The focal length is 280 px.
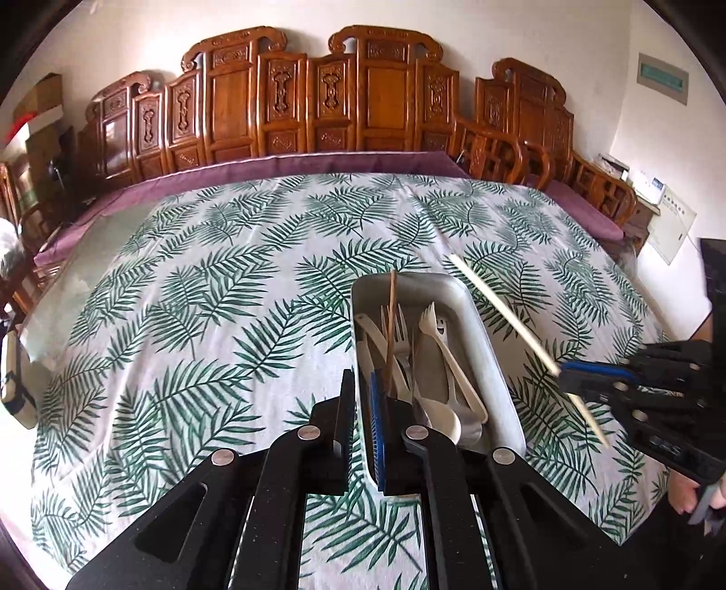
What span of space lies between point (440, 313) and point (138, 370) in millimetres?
363

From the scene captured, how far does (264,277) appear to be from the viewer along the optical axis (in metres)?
0.348

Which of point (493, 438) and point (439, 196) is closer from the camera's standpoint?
point (493, 438)

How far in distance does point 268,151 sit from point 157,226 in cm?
81.3

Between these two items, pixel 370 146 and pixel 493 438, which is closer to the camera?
pixel 493 438

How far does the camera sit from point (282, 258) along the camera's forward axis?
0.379 meters

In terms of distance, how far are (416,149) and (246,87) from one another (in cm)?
84.2

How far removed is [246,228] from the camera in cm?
43.2

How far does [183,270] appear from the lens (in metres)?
0.356

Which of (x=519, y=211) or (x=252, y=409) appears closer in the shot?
(x=252, y=409)

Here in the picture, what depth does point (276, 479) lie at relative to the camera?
2.39 inches

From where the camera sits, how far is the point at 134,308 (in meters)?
0.299

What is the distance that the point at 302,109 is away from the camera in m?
0.968

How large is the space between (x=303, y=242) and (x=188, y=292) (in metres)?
0.186

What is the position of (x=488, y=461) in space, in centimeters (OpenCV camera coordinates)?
(3.6, 4.3, 6.4)

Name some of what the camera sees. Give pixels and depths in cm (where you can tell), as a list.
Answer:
- brown chopstick [389, 327]
- pale chopstick [499, 309]
- grey tray [463, 321]: 28.2 cm

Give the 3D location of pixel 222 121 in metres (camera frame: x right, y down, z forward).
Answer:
(-0.633, -0.846, 0.933)

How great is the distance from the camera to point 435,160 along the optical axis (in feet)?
3.439
